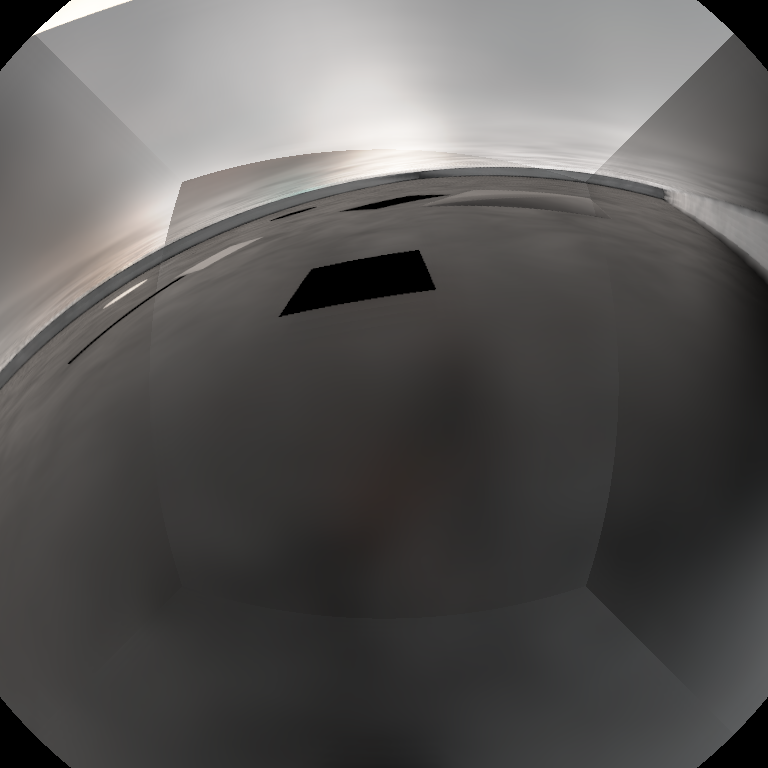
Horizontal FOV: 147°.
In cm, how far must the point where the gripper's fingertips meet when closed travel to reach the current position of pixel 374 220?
17.6

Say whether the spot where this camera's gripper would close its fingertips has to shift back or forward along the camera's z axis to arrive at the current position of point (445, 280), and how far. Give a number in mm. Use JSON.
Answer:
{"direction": "back", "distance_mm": 38}

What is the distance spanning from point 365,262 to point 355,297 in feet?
0.13

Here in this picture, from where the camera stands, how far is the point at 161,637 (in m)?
0.02

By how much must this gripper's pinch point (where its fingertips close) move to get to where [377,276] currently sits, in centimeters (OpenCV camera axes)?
(0.0, -4.6, -2.5)

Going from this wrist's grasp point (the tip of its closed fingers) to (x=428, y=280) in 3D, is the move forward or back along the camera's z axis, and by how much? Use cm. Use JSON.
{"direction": "back", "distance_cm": 3.6}

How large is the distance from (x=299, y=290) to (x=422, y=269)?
49 millimetres

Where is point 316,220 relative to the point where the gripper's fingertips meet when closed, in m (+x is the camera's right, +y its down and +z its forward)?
(-0.082, -0.210, 0.196)

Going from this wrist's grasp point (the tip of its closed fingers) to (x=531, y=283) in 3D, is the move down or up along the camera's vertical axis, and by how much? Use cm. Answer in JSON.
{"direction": "up", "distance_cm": 3.8}

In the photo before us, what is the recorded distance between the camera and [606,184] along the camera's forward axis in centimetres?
80.9

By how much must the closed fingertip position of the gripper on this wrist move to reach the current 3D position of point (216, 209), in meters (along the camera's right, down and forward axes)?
(-0.138, -0.152, 0.061)

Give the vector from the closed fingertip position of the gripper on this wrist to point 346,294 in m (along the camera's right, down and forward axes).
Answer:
(-0.011, -0.036, -0.034)

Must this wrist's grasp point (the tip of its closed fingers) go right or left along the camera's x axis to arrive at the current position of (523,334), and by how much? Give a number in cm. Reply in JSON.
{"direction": "right", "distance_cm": 3.4}

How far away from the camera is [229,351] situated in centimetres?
8.2

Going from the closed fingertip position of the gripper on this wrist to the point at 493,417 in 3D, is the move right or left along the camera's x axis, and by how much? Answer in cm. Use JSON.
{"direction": "right", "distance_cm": 2.0}

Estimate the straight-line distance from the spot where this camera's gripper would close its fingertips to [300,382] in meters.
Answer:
0.07

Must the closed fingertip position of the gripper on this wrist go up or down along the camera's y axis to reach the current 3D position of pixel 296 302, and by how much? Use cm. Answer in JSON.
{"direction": "up", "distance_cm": 3.5}

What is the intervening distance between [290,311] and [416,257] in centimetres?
5.9

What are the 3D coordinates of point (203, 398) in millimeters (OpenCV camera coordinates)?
(-45, 4, 65)

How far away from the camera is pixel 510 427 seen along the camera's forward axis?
4.4 centimetres
